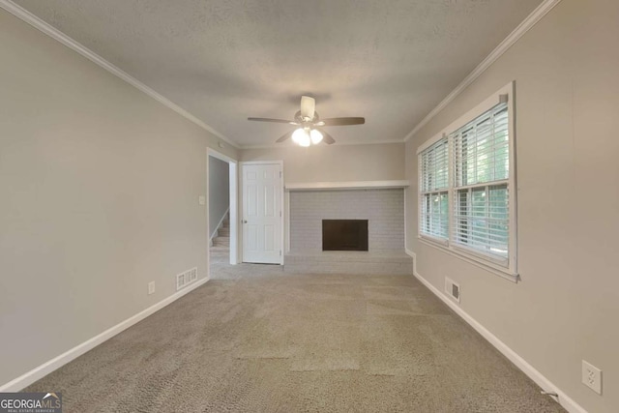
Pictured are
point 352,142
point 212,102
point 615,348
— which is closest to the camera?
point 615,348

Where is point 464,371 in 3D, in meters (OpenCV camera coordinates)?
(1.11, 1.18, 1.67)

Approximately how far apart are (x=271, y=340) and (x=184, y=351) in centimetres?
71

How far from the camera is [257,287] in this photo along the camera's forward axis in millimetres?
3461

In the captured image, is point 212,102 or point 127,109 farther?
point 212,102

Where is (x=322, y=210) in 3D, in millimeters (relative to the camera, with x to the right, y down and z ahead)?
(262, 78, 4699)

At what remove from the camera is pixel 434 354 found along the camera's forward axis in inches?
73.6

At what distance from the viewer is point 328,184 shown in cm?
445

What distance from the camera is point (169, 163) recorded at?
2.87 metres

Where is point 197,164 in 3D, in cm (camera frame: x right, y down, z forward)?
(-164, -61, 344)

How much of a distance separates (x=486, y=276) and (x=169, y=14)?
318 centimetres

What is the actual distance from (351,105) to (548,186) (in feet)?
6.84

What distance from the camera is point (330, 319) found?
247 cm

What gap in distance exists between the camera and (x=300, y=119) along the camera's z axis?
2.68m

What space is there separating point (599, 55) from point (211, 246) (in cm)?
643

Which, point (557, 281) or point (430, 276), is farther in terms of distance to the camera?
point (430, 276)

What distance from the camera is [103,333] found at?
204 centimetres

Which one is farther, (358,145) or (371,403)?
(358,145)

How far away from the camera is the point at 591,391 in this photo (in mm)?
1242

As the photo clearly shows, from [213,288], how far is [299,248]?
1826 millimetres

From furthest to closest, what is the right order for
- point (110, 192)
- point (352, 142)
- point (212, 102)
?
point (352, 142), point (212, 102), point (110, 192)

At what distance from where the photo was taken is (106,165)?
81.9 inches

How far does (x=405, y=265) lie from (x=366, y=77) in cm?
310
